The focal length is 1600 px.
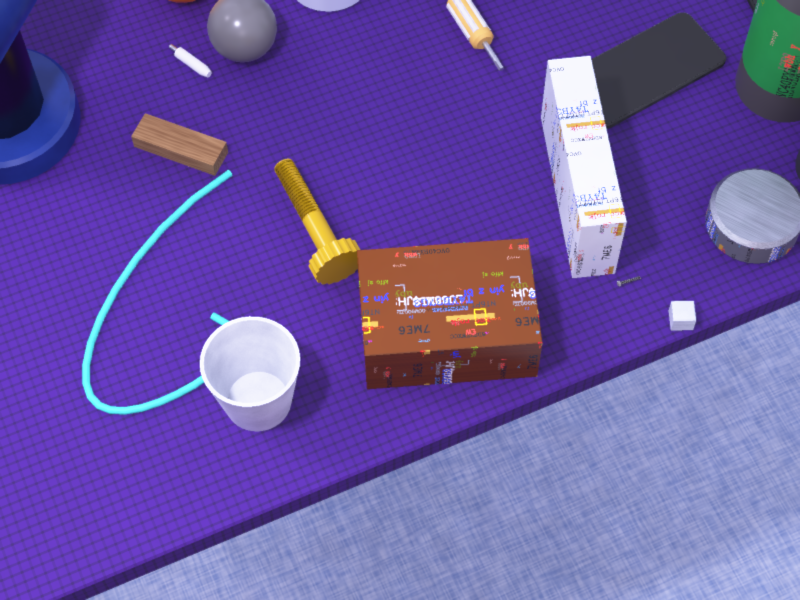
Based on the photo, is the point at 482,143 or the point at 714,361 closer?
the point at 482,143

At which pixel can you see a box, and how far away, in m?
(449, 313), 1.348 m

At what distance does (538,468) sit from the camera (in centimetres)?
233.2

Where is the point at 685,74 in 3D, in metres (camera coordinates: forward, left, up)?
(1.536, -0.274, 0.217)

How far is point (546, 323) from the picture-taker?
1418mm

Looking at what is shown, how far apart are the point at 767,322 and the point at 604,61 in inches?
39.55

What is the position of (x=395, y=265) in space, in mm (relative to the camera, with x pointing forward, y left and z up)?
(1371, 4, 30)

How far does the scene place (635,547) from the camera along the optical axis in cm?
227.3

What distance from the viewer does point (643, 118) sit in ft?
4.99

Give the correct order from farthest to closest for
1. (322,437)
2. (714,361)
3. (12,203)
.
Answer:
1. (714,361)
2. (12,203)
3. (322,437)

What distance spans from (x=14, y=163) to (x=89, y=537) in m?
0.36

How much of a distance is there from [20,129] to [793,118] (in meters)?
0.72

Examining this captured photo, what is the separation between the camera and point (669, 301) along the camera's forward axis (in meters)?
1.43

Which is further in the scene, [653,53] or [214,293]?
[653,53]

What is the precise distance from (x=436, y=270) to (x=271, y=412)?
186mm

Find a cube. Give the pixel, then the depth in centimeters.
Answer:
(682, 315), 139.9 centimeters

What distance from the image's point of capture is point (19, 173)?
1478 millimetres

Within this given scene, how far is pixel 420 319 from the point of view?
1.35 meters

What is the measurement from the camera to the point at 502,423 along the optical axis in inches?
55.09
